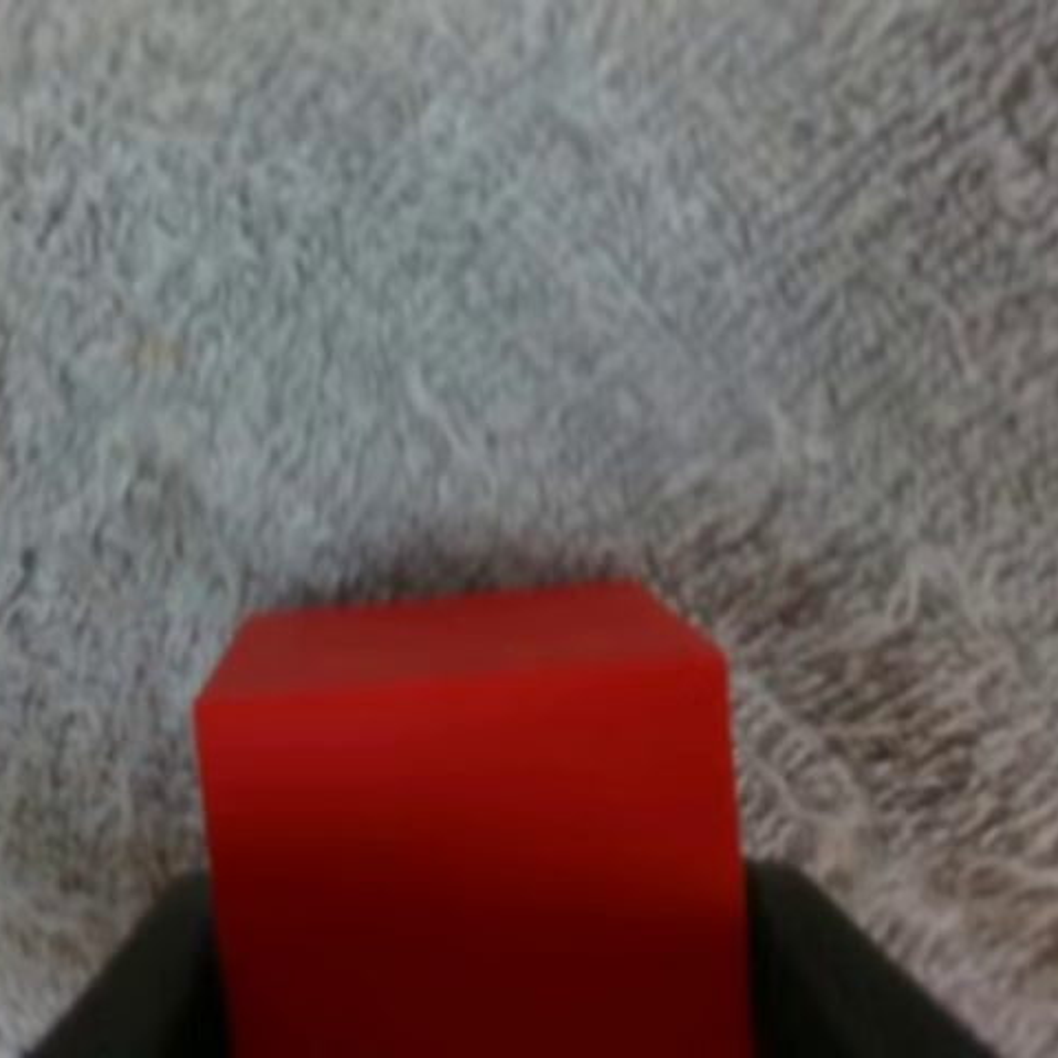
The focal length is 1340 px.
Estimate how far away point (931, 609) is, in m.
0.142
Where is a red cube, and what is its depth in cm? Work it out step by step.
Position in the image: (472, 818)
Edge pixels: (210, 855), (738, 816)
Span in the image = √((738 - 210)² + (855 - 816)²) = 529 px
Real span ≈ 3.8 cm
Depth = focal length · real span / span in the image = 1340 · 3.8 / 529 = 9.6 cm
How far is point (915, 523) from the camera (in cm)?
14.1
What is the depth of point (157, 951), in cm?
9.6
